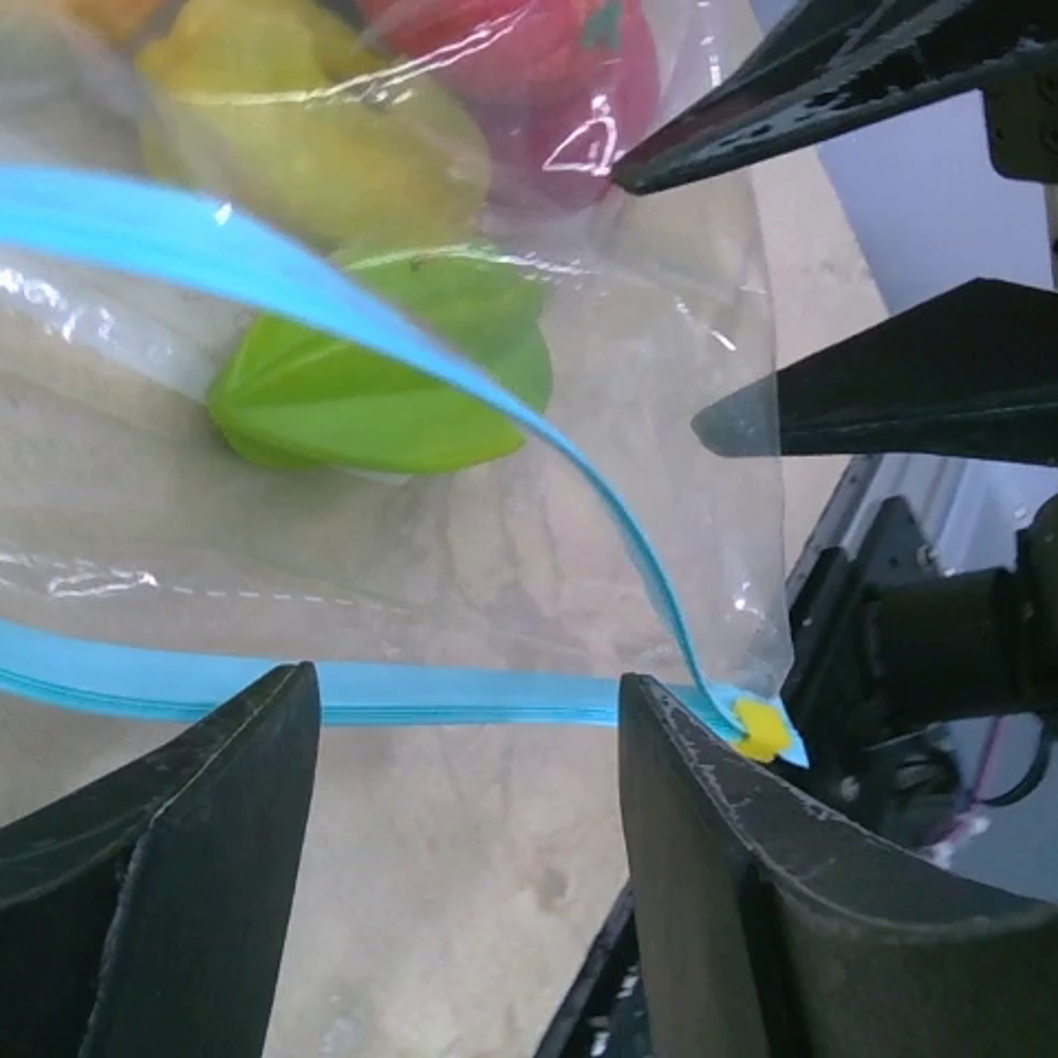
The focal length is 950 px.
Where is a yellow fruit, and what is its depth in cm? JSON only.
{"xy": [309, 131], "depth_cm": 20.5}
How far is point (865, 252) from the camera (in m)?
0.620
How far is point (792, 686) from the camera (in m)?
0.386
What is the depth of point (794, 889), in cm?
6.9
